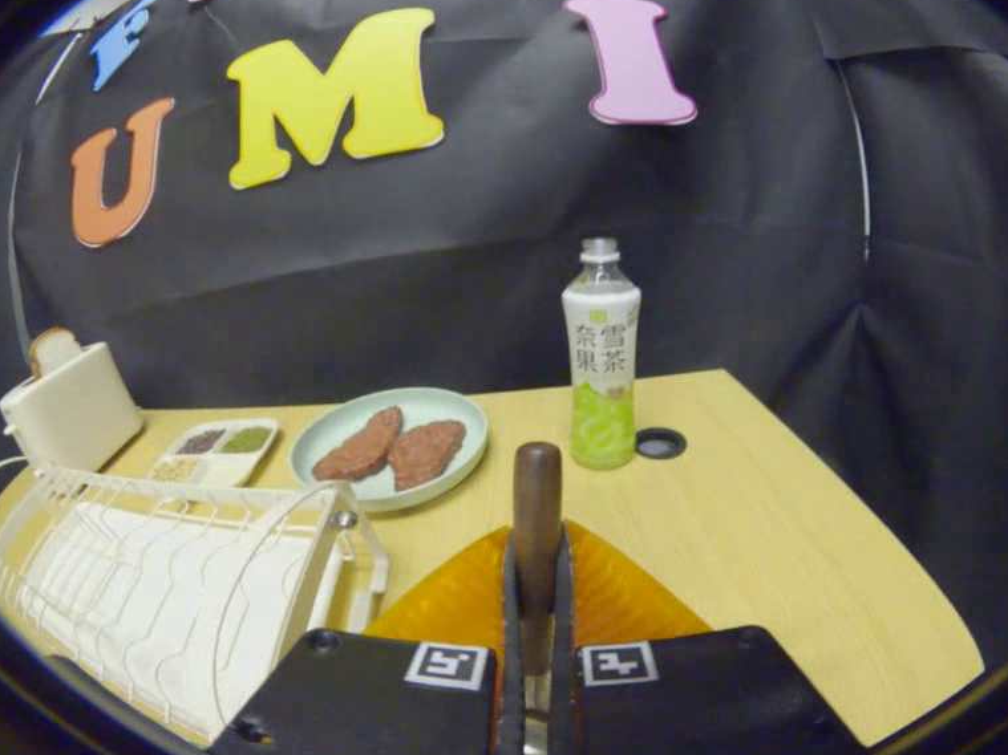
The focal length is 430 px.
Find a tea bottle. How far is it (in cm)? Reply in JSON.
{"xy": [602, 358], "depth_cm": 31.0}
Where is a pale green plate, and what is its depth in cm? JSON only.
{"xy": [340, 429], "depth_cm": 43.6}
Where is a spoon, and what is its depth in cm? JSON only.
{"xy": [537, 507], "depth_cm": 11.9}
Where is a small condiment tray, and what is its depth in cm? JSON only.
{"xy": [214, 453], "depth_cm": 38.6}
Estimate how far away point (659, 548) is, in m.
0.26
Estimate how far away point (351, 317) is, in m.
0.58
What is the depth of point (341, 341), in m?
0.59
